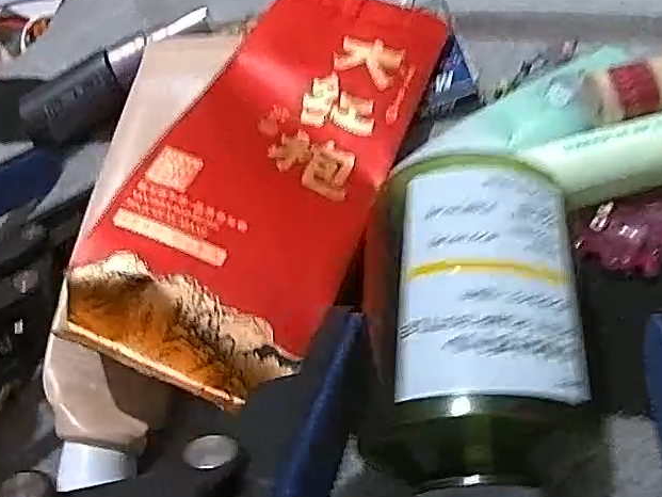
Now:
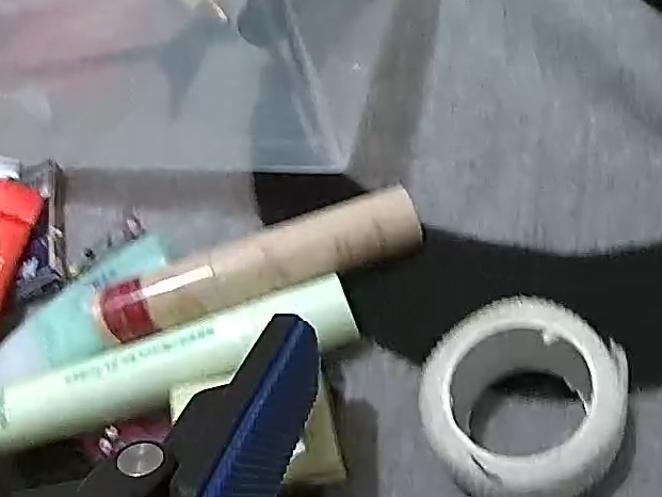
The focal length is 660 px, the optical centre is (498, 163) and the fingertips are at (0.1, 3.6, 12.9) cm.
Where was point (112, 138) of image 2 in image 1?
out of view
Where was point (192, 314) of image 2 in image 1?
out of view
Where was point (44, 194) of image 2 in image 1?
[444, 22]
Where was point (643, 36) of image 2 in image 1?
out of view
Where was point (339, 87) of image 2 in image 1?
out of view
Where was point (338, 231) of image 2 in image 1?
out of view
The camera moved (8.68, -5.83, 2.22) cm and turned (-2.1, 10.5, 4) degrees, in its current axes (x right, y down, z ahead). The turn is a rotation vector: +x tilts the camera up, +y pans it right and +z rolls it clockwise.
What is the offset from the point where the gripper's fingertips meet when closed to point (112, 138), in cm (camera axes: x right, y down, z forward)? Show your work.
In image 1: out of view, so can't triangulate
Depth ≈ 17.3 cm
Right of the camera ≈ -11.5 cm
Down from the camera ≈ -0.8 cm
From the fingertips = (right, down, depth) - fingertips = (-11.5, -0.8, 17.3) - (0.1, 3.6, 12.9) = (-11.6, -4.4, 4.4) cm
Would the fingertips close on that exact spot? no
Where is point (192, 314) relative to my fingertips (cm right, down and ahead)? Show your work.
In image 1: out of view, so can't triangulate
Depth ≈ 13.6 cm
Right of the camera ≈ -7.0 cm
Down from the camera ≈ 3.4 cm
From the fingertips = (right, down, depth) - fingertips = (-7.0, 3.4, 13.6) - (0.1, 3.6, 12.9) = (-7.1, -0.2, 0.7) cm
Would the fingertips close on that exact spot? no
